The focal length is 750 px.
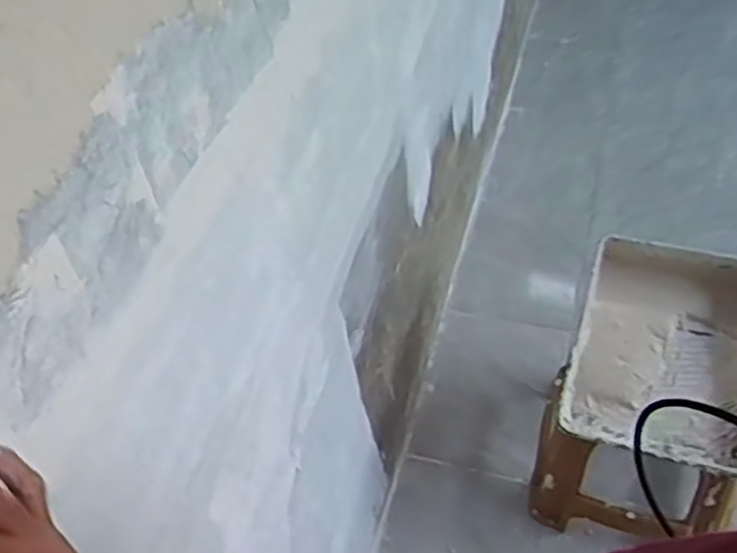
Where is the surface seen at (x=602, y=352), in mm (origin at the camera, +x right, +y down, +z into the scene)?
(369, 120, 1187)

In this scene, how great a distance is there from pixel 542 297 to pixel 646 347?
700 mm

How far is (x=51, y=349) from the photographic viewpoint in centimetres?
47.3

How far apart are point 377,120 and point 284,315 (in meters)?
0.362

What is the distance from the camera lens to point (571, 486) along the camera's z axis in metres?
1.399

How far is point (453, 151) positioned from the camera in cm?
163.8

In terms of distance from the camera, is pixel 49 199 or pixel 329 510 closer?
pixel 49 199

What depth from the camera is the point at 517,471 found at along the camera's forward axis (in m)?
1.559

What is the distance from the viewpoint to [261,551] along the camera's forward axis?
0.878 metres

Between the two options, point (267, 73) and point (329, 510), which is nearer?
point (267, 73)

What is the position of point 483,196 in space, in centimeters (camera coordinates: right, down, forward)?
(31.2, -21.5, 203.1)

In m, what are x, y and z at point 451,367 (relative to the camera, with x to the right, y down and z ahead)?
(0.188, 0.207, 1.706)

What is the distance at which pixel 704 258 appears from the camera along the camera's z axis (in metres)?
1.200

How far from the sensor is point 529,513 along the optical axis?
58.87 inches

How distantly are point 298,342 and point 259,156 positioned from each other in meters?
0.277

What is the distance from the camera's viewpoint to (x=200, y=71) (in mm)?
588

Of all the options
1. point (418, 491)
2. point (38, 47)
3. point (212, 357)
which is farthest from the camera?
point (418, 491)

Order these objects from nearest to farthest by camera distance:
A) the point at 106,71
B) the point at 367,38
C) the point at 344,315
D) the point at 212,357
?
the point at 106,71 → the point at 212,357 → the point at 367,38 → the point at 344,315

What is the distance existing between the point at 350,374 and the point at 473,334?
66.8 cm

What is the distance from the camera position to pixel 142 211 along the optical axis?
0.542 meters

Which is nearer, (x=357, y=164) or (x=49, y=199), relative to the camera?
(x=49, y=199)

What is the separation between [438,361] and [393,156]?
684 millimetres

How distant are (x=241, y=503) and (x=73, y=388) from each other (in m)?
0.360
